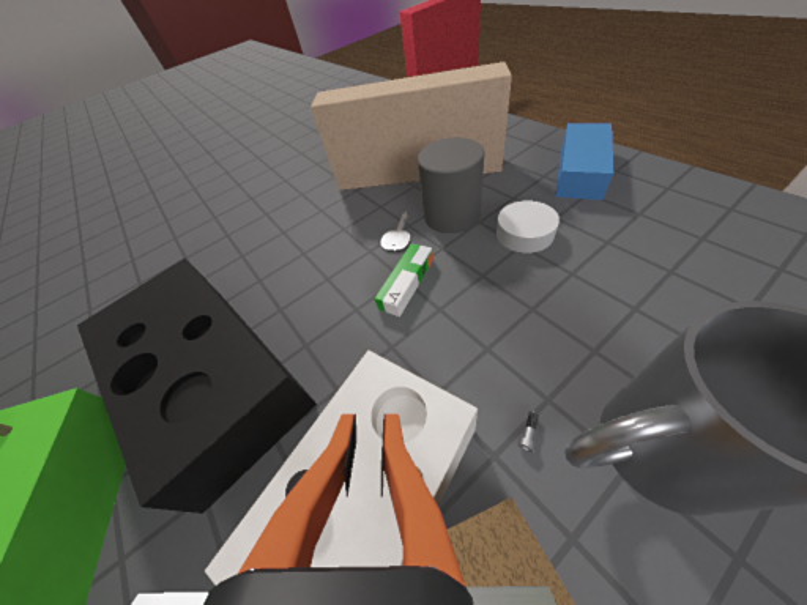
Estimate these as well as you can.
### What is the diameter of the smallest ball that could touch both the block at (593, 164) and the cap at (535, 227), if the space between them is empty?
About 4.0 cm.

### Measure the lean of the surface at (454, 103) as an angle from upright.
About 0°.

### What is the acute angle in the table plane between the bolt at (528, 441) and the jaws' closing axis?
About 64°.

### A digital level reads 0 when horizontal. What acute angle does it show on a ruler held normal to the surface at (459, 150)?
About 90°.

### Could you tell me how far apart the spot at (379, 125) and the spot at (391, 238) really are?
About 12.2 cm.

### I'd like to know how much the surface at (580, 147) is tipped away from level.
About 0°.

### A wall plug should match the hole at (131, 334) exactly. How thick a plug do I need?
About 2.0 cm.

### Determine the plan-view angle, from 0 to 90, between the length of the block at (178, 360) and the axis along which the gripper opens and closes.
About 44°.

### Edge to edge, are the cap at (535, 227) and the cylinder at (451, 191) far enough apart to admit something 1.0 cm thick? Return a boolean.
True

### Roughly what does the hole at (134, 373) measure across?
About 3.0 cm.

